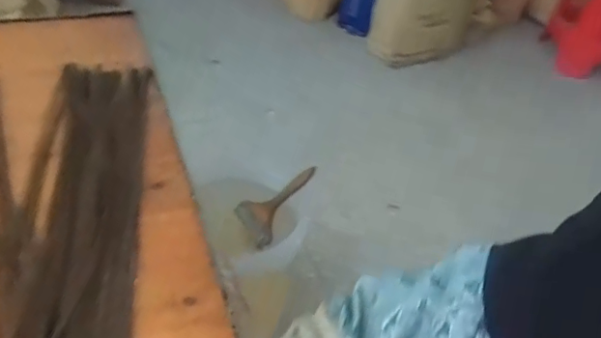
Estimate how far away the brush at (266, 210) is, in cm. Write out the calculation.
Edges: (236, 216), (316, 167)
Real span across the view ~ 18.9 cm
Span in pixels = sqrt((316 - 236)**2 + (216 - 167)**2) = 94 px
Focal length ~ 570 px
Depth = focal length * real span / span in pixels = 570 * 18.9 / 94 = 114.6 cm
